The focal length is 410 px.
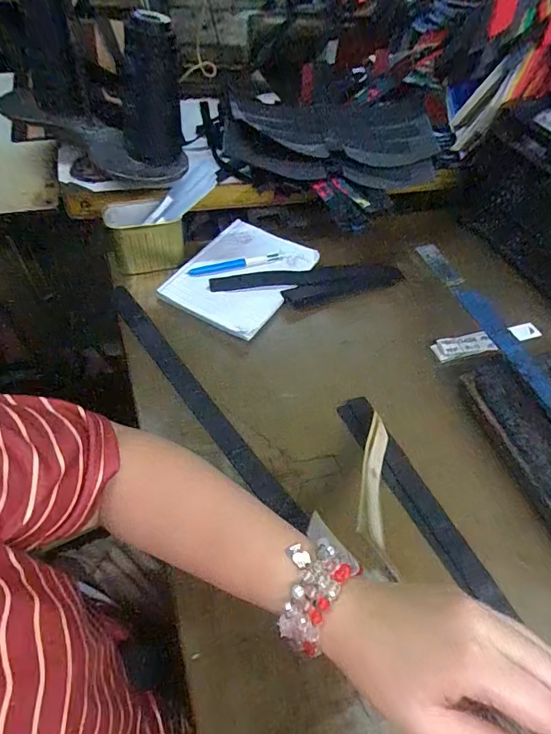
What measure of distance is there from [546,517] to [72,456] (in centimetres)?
42.9

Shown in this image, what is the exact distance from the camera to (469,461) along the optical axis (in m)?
0.450

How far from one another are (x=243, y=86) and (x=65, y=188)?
0.486m

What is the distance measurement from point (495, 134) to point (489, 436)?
475 millimetres

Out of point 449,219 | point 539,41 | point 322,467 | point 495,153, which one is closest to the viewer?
point 322,467

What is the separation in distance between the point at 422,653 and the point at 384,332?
40.9 cm

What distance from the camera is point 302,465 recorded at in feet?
1.452

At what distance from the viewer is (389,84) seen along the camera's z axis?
27.16 inches

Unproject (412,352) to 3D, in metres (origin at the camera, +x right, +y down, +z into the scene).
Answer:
(0.178, -0.018, 0.535)

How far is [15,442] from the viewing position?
0.839ft

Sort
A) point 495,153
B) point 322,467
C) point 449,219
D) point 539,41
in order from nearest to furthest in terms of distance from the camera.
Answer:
point 322,467, point 539,41, point 495,153, point 449,219

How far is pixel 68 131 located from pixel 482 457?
2.206ft

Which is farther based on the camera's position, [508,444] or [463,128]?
[463,128]

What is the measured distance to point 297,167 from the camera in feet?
1.974

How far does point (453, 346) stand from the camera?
1.769 feet

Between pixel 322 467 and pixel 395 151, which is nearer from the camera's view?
pixel 322 467

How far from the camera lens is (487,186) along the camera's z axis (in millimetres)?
659

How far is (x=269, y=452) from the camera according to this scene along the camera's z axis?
451 mm

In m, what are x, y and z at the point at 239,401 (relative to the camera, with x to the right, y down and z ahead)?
(-0.043, 0.040, 0.491)

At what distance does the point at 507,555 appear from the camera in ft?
1.306

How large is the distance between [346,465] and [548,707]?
26.9 centimetres

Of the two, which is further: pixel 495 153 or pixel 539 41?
pixel 495 153

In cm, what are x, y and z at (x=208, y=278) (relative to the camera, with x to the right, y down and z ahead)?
(-9.4, -12.4, 58.2)
